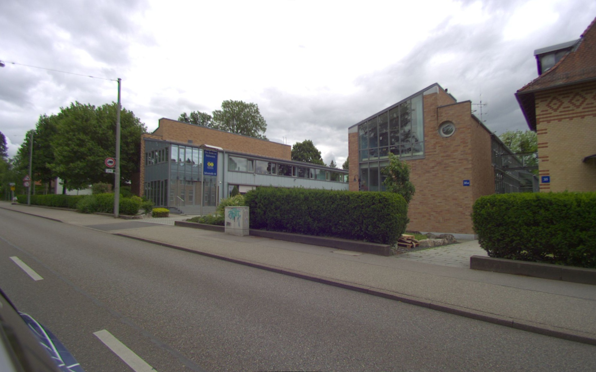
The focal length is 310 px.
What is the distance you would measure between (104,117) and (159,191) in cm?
1068

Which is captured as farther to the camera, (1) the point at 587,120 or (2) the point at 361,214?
(1) the point at 587,120

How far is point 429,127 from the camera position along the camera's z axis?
17.7 m

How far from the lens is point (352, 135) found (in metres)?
21.1

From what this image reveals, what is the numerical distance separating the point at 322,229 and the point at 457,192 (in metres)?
10.2

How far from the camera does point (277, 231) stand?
10.8m

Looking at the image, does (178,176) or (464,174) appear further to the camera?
(178,176)

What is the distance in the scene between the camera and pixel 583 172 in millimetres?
13407

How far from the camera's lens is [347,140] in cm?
2124

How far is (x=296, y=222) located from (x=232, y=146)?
30.6 meters

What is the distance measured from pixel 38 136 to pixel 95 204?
2455 cm

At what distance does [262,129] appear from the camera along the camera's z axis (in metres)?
61.4

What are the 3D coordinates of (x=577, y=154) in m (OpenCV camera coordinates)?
(12.42, -1.28, 13.55)

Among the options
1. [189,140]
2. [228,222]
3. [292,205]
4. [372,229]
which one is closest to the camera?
[372,229]

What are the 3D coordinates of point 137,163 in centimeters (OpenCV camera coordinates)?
(-1902, -250, 3781)

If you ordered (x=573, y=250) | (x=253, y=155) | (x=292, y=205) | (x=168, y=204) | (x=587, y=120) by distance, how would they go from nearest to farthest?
(x=573, y=250) < (x=292, y=205) < (x=587, y=120) < (x=168, y=204) < (x=253, y=155)

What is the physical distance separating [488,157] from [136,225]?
69.7 ft

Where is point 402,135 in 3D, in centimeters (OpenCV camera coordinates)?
(804, -356, 2289)

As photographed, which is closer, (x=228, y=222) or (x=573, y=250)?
(x=573, y=250)

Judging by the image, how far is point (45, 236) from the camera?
10.5 m

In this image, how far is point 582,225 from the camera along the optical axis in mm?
5887

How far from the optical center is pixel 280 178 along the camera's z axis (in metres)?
38.6

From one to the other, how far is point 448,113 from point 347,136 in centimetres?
645
